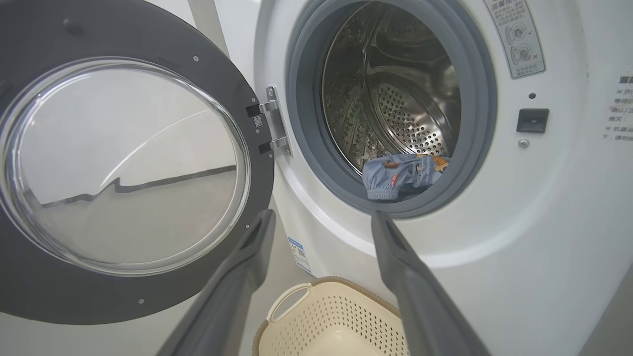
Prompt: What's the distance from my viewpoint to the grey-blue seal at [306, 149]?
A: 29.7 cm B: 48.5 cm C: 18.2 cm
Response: B: 48.5 cm

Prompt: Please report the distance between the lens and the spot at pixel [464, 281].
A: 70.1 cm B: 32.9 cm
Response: B: 32.9 cm

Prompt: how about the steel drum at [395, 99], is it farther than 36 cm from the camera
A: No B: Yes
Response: B: Yes

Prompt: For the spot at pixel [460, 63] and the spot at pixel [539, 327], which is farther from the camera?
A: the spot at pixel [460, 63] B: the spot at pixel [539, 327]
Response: B: the spot at pixel [539, 327]

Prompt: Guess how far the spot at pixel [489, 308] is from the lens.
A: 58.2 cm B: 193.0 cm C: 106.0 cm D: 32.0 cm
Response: D: 32.0 cm

